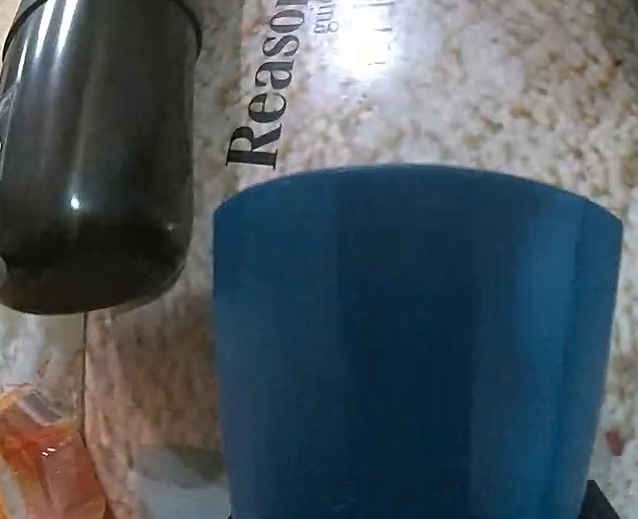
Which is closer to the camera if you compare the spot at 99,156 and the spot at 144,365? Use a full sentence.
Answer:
Depth-wise, of the spot at 99,156 and the spot at 144,365, the nearer is the spot at 99,156.
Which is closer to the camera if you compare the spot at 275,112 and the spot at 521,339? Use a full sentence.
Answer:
Depth-wise, of the spot at 275,112 and the spot at 521,339, the nearer is the spot at 521,339.
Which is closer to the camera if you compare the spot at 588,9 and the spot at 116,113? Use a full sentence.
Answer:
Depth-wise, of the spot at 588,9 and the spot at 116,113, the nearer is the spot at 116,113.
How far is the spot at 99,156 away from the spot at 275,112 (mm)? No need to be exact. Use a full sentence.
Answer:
The distance from the spot at 99,156 to the spot at 275,112 is 83 mm.
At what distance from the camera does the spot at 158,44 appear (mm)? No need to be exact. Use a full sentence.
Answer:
From where the picture was taken, the spot at 158,44 is about 142 mm away.
